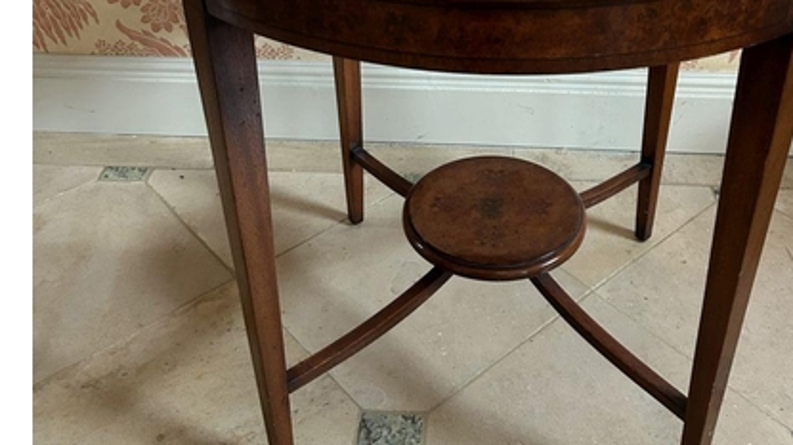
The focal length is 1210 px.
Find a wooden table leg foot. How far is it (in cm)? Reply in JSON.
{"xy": [748, 214], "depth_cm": 118.5}
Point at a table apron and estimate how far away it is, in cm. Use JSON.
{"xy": [503, 25], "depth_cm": 100.2}
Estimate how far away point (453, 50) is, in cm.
102.0
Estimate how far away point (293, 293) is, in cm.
176.5
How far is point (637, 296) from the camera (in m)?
1.75
